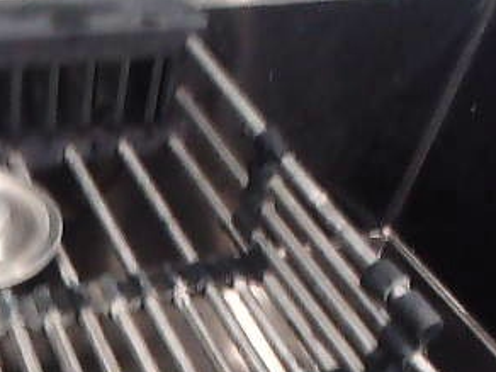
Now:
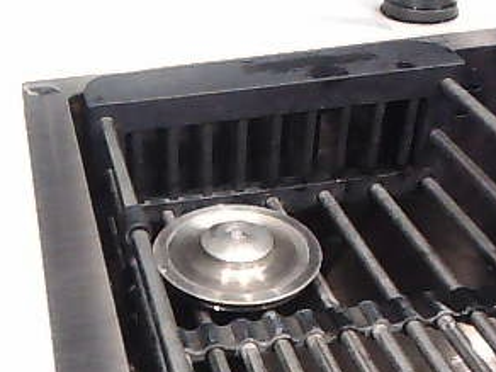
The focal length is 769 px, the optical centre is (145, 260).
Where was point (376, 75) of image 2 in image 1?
[119, 32]
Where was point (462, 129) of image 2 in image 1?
[205, 92]
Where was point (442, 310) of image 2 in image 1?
[178, 286]
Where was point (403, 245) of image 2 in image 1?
[146, 209]
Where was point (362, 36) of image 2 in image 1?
out of view
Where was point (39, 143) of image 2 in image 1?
out of view
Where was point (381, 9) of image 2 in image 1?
out of view
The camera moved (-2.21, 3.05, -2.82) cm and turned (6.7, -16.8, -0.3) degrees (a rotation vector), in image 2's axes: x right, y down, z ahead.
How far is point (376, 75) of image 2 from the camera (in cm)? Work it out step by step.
Same point in image 1: (119, 32)
Lens distortion: small
With the camera's turn undone = (119, 32) rotated by (-6.7, 16.8, 0.3) degrees = (348, 122)
Disparity in y = 122 − 75 = 47 px
Pixels from centre = 122 − 260 = -138 px
Depth = (focal length × move down − pixels from centre × move ahead) / disparity = (769 × 3.05 − (-138) × (-2.82)) / 47 = (2345.45 − 389.16) / 47 = 1956.29 / 47 = 41.6 cm
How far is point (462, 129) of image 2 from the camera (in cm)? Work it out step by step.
Same point in image 1: (205, 92)
Lens distortion: small
With the camera's turn undone = (205, 92) rotated by (-6.7, 16.8, 0.3) degrees = (442, 178)
Disparity in y = 178 − 129 = 49 px
Pixels from centre = 178 − 260 = -82 px
Depth = (focal length × move down − pixels from centre × move ahead) / disparity = (769 × 3.05 − (-82) × (-2.82)) / 49 = (2345.45 − 231.24) / 49 = 2114.21 / 49 = 43.1 cm
